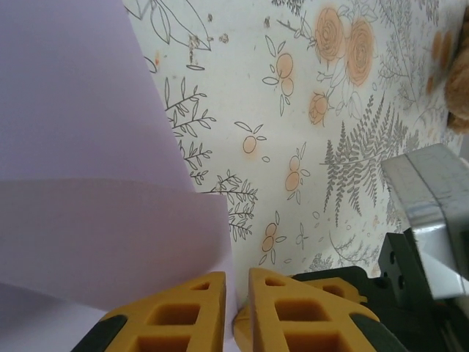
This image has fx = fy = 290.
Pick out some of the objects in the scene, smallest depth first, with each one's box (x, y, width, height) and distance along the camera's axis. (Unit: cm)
- purple paper sheet: [0, 0, 193, 190], 7.9 cm
- purple paper sheet: [0, 284, 240, 68], 8.0 cm
- purple paper sheet: [0, 180, 234, 130], 8.7 cm

